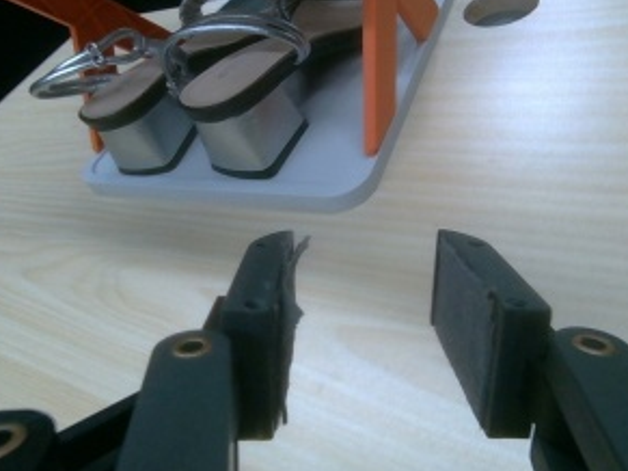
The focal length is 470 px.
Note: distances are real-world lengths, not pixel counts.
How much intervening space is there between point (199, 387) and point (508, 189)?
0.195 m

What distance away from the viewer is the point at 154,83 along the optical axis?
0.301 metres

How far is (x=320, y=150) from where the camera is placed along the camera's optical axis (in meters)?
0.272

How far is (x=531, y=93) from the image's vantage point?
0.251 metres

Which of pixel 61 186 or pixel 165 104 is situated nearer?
pixel 165 104

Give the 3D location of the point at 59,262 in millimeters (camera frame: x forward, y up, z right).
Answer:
(321, -18, -173)

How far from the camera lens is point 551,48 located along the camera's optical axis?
0.879 ft

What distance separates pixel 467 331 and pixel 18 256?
35.8 cm

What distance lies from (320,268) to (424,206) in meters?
0.060

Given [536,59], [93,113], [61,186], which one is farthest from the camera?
[61,186]

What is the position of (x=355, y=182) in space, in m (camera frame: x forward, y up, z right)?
(0.244, 0.027, 0.021)

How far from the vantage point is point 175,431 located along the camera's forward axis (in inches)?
2.12

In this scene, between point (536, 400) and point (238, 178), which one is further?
point (238, 178)

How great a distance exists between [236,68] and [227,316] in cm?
22.1

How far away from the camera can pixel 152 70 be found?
0.313 m

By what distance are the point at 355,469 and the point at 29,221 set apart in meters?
0.329

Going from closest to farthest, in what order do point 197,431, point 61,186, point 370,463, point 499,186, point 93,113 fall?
1. point 197,431
2. point 370,463
3. point 499,186
4. point 93,113
5. point 61,186

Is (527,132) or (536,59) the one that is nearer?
(527,132)

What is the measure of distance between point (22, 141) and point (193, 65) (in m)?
0.283

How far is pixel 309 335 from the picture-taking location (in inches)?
8.30

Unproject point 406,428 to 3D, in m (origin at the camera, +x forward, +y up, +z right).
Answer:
(0.170, -0.071, 0.034)

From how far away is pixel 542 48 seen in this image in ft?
0.888

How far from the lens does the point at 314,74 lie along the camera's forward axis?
0.327 metres
